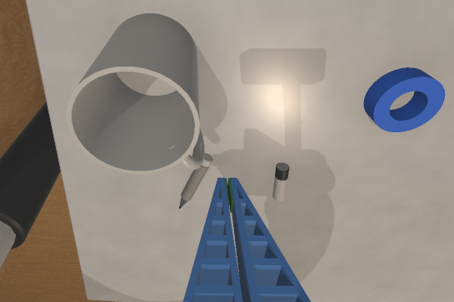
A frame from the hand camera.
Q1. Is the battery at (281, 181) less than 3 inches from where the fingers end? Write 1 for yes and 0 for no.
A1. 0

Q2. Is the marker at (195, 180) less than 10 inches from where the fingers end? Write 1 for yes and 0 for no.
A2. 1

Q3. Is the roll of tape at (410, 111) less than 20 inches from where the fingers end? Write 1 for yes and 0 for no.
A3. 1

Q4. Is the mug at (141, 104) less than 10 inches from where the fingers end? Write 1 for yes and 0 for no.
A4. 1

Q5. Is the surface at (322, 167) less than 6 inches from where the fingers end? Write 1 for yes and 0 for no.
A5. 0

Q6. Is the surface at (242, 15) less than 10 inches from where the fingers end? Write 1 for yes and 0 for no.
A6. 1

